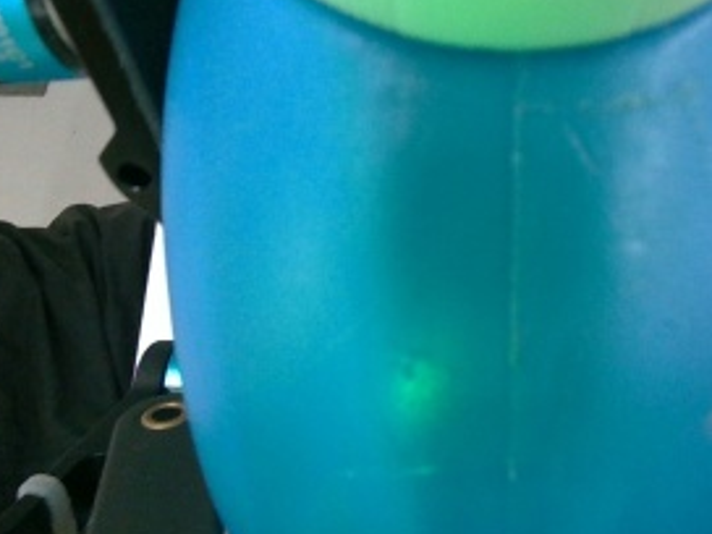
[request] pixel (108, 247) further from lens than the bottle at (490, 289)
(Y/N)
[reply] Y
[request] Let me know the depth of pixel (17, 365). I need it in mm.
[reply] 362 millimetres
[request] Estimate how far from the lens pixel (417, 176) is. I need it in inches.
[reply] 1.8 inches
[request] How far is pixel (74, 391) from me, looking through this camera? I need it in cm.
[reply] 36.4 centimetres
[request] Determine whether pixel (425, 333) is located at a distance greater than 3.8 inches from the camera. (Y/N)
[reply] N
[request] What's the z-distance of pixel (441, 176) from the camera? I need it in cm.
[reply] 4.6 centimetres
